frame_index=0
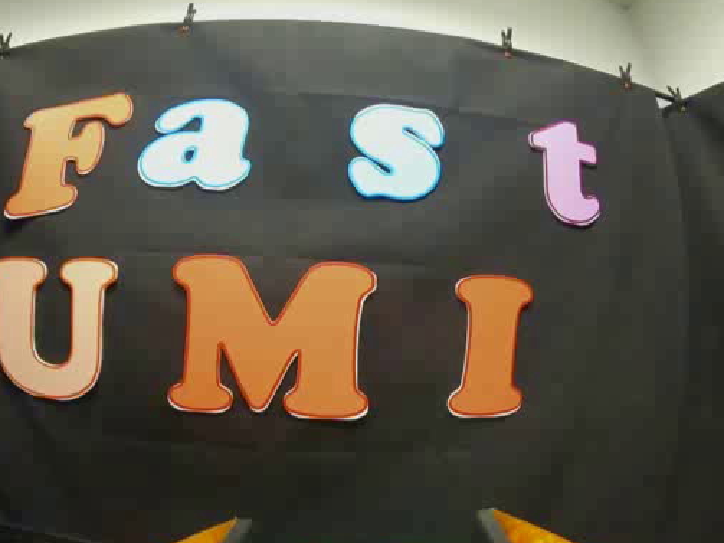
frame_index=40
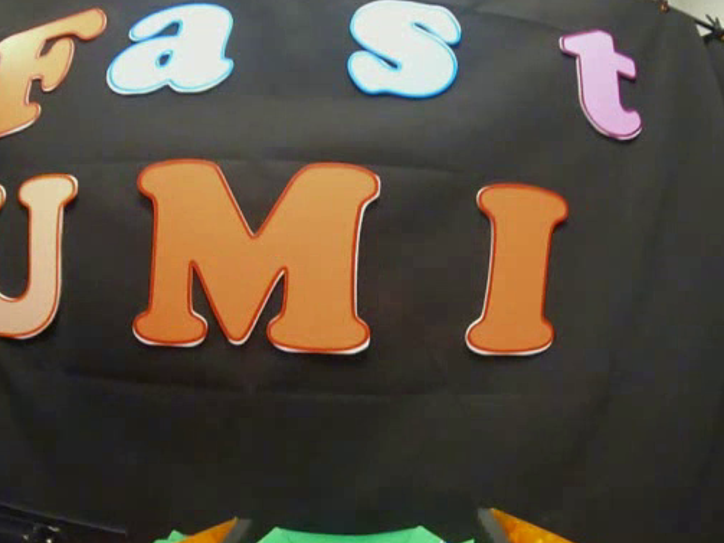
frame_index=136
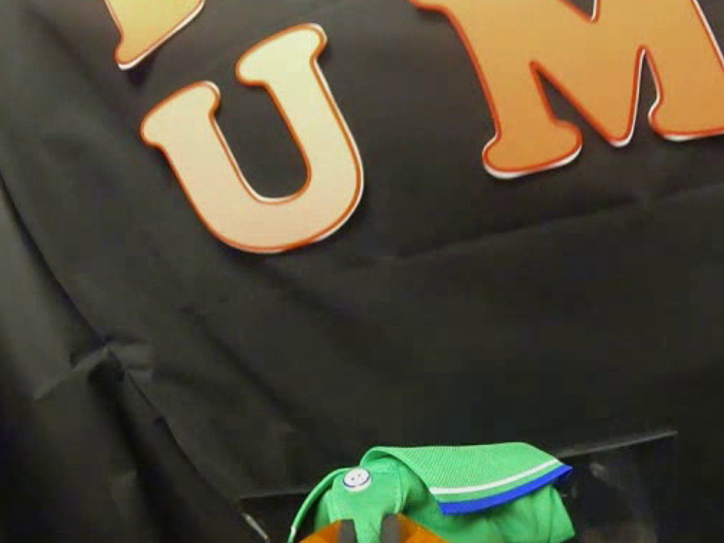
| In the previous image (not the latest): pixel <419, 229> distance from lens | 766 mm |
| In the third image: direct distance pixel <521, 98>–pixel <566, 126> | 67 mm |
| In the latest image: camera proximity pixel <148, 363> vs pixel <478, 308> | Pixel <478, 308> |
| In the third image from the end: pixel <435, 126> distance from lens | 1007 mm |
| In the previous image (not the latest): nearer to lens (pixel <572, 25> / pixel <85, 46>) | Pixel <85, 46> |
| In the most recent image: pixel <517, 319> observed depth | 618 mm |
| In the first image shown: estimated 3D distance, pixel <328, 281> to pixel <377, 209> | 199 mm |
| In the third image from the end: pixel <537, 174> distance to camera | 1022 mm |
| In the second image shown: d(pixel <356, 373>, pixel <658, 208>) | 726 mm |
